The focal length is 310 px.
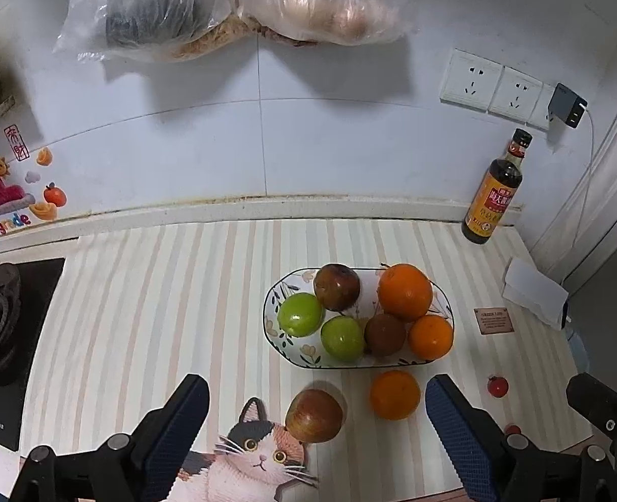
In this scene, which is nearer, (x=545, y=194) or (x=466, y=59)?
(x=466, y=59)

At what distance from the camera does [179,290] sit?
0.46 m

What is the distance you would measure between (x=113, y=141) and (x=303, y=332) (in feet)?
1.40

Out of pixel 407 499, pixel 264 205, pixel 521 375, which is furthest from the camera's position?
pixel 264 205

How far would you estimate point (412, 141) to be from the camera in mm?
465

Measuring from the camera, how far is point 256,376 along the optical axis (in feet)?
1.25

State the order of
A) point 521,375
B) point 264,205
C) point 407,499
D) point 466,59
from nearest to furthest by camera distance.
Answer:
point 407,499 < point 466,59 < point 521,375 < point 264,205

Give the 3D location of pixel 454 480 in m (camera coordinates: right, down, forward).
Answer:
(0.190, 0.289, 0.285)

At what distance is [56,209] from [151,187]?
25.1cm

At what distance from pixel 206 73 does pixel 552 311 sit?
0.69 metres

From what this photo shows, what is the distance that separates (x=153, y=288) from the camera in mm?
465

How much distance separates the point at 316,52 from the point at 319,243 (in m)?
0.31

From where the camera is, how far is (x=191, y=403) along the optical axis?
0.296 feet

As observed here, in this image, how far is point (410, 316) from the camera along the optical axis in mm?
388

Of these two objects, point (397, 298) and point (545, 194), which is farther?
point (545, 194)

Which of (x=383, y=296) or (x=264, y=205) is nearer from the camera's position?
(x=383, y=296)

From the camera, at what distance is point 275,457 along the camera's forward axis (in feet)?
1.02

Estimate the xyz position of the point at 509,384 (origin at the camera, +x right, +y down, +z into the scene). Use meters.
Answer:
(0.309, 0.195, 0.370)

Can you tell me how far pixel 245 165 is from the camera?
491mm

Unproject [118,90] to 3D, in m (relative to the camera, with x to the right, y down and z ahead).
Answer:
(-0.276, -0.245, 0.349)

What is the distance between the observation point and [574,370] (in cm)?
37.6

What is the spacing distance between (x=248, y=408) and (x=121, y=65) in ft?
1.65

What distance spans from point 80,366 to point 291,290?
0.36m
